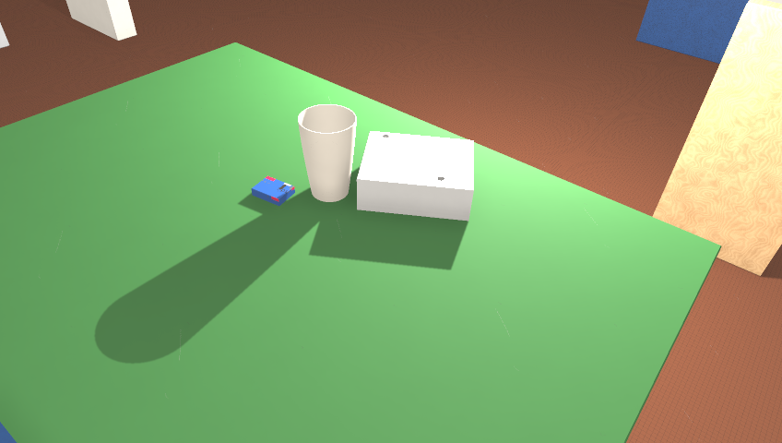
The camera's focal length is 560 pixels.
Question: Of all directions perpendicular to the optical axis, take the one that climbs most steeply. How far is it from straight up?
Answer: Around 40 deg.

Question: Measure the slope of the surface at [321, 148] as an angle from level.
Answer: Around 85 deg.

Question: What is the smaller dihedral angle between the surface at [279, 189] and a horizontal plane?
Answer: Around 1 deg.

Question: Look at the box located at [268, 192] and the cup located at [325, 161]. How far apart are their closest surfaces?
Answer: Around 2.6 cm.

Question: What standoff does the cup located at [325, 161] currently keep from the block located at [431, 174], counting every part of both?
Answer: Around 1.4 cm.

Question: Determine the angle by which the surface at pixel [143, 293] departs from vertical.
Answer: Around 90 deg.

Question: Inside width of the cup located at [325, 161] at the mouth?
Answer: Around 8.8 cm.

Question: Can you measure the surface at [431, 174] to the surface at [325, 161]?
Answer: Around 17.1 cm.

